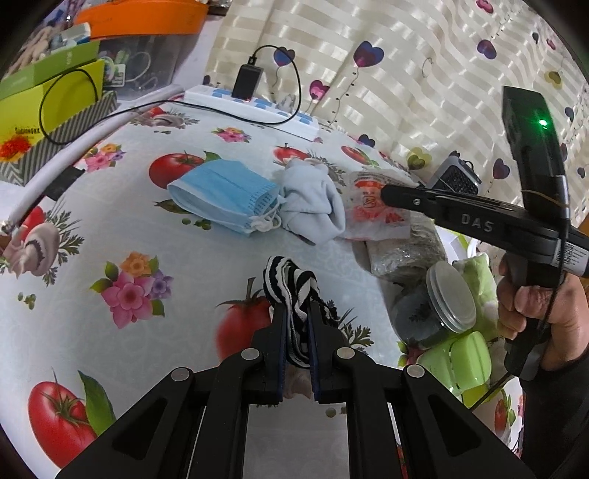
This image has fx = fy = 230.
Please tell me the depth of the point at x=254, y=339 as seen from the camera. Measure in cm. Approximately 9.1cm.
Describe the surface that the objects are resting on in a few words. A table with a tomato and flower print cover
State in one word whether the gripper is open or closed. Closed
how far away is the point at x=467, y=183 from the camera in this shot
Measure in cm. Approximately 38.5cm.
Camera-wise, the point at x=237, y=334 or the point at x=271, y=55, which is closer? The point at x=237, y=334.
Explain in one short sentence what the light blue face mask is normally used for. It is worn over the nose and mouth to help limit the spread of germs.
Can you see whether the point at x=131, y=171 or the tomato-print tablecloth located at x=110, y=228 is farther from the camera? The point at x=131, y=171.
